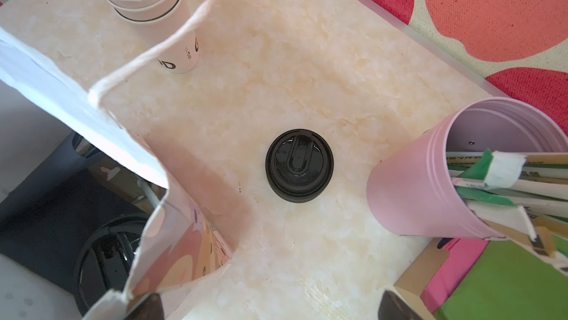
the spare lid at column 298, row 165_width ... 88 millimetres
